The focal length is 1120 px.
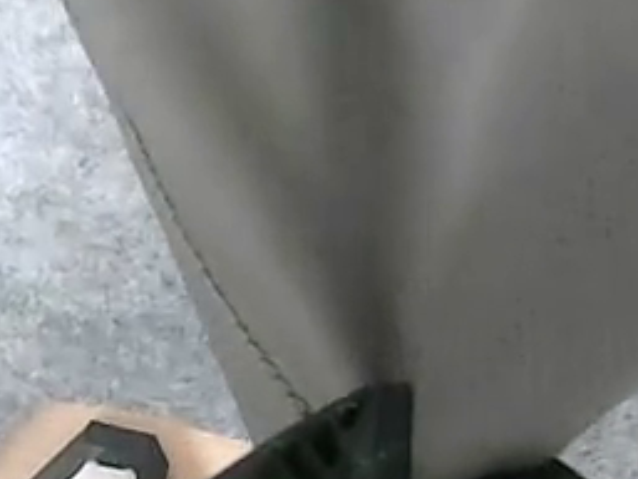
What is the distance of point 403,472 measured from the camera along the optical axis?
12.2 centimetres

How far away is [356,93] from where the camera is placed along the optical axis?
0.180m

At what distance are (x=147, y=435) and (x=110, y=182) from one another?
56 mm

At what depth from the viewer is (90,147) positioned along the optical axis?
207 millimetres

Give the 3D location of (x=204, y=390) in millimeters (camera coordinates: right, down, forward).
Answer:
(-22, 30, 225)

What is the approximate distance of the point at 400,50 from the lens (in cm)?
17.8

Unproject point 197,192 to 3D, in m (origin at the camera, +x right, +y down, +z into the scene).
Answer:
(-0.020, -0.008, 0.189)

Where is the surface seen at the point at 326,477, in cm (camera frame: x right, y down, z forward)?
(0.1, 2.4, 11.5)

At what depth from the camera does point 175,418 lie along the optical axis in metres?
0.230

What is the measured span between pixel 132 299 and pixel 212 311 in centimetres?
1.7

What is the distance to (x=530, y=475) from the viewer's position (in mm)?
114

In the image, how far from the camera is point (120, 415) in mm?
233

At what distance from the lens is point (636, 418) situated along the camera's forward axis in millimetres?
212

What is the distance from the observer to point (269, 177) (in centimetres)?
18.3
